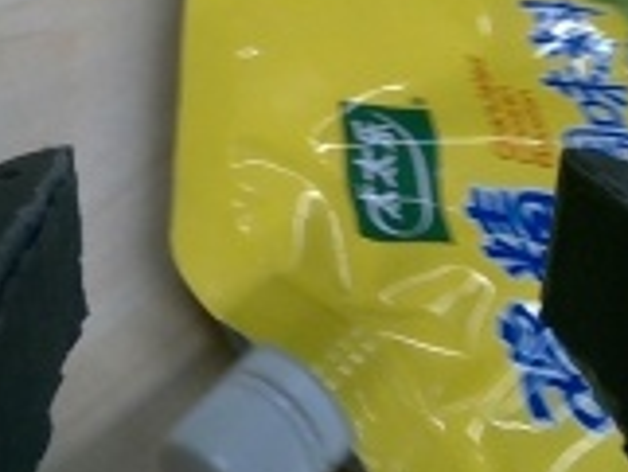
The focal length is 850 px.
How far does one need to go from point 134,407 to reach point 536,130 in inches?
3.84

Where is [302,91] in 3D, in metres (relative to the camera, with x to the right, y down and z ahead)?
(-0.003, -0.029, 0.166)

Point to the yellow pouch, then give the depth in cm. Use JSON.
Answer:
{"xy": [509, 255], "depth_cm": 16.3}

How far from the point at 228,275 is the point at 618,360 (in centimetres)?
7.2

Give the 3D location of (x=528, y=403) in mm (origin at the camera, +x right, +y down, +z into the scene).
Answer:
(36, 28, 152)

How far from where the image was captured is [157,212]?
0.529ft

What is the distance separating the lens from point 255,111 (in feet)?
0.53

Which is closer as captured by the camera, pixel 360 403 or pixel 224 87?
pixel 360 403

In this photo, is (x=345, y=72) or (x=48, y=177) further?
(x=345, y=72)

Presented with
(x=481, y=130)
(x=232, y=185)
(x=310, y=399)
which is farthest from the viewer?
(x=481, y=130)

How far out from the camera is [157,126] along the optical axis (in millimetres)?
169

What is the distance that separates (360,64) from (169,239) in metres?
0.05

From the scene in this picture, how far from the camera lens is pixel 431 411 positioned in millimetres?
145

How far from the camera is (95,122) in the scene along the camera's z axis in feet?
0.54

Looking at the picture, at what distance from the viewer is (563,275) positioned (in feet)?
0.33

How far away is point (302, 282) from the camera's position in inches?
5.87

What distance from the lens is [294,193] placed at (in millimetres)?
157

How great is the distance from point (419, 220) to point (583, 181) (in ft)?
0.23
